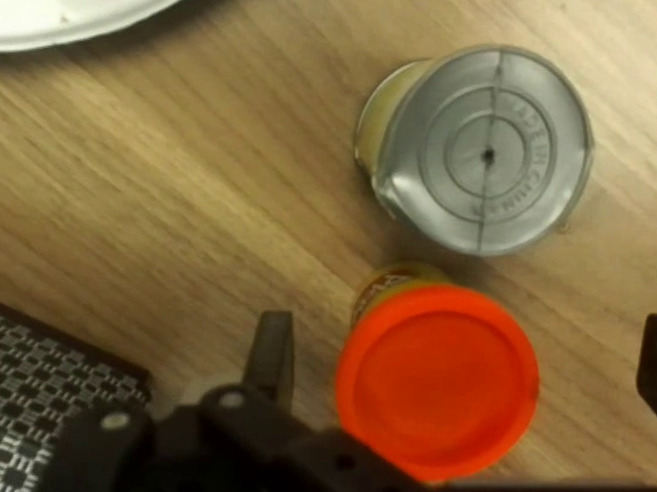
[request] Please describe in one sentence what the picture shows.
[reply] Two small cylindrical containers, one with a bright orange-red lid and one with a grey end facing up, stand on a wood-grain surface near a dark gripper, with part of a white object and part of a black-and-white patterned object at the edges.
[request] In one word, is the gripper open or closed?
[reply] Open
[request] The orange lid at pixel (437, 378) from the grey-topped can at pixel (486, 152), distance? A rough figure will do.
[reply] 6 cm.
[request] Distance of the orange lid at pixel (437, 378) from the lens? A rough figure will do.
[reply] 16 cm.
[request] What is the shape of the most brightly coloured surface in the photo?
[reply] It is round.
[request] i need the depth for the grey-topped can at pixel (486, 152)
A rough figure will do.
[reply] 14 cm.
